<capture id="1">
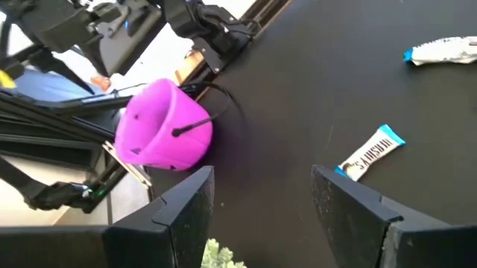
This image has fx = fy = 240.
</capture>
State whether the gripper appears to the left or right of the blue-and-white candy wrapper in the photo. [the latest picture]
left
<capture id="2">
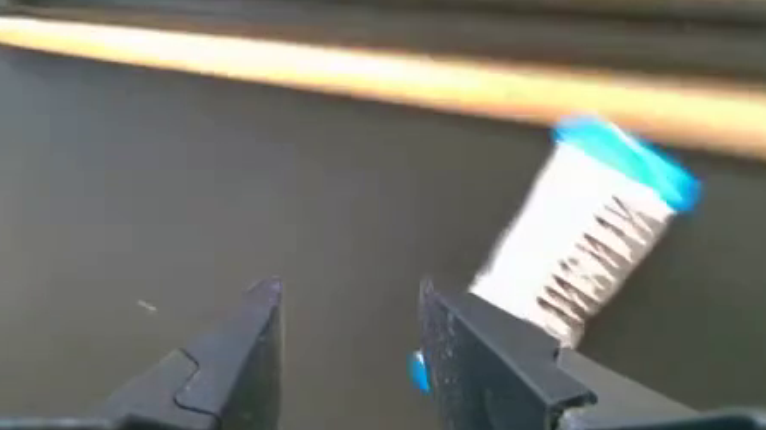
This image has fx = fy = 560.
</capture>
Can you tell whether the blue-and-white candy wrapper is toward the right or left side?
right
